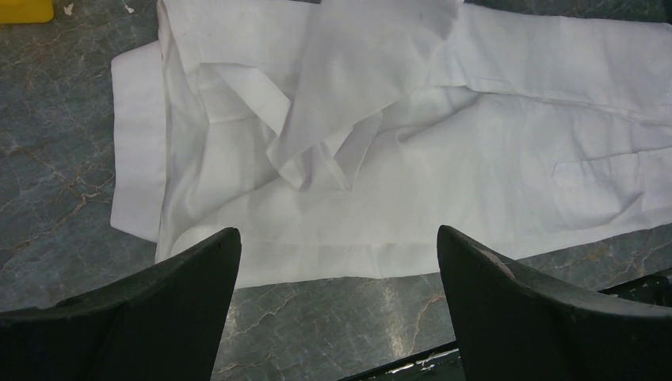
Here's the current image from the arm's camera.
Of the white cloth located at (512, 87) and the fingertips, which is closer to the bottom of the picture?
The fingertips are nearer the bottom of the picture than the white cloth located at (512, 87).

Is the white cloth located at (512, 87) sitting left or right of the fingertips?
Right, no doubt.

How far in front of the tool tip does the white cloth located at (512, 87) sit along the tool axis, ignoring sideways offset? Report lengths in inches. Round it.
About 9 in along the axis.

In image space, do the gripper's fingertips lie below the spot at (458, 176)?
Yes.

